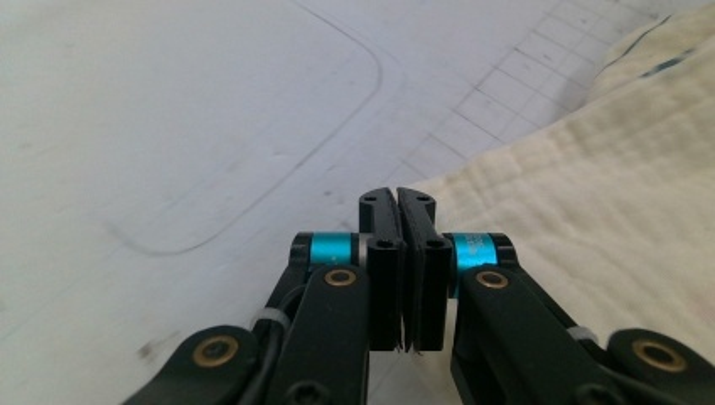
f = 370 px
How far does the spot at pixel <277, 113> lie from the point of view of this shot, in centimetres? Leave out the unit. 17.1
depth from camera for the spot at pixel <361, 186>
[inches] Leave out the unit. 6.1
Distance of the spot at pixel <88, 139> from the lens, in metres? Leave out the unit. 0.161
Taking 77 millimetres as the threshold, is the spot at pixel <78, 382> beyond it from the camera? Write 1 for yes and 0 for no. 1
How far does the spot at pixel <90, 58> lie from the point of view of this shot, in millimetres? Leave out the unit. 184
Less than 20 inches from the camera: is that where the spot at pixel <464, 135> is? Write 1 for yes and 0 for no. 1
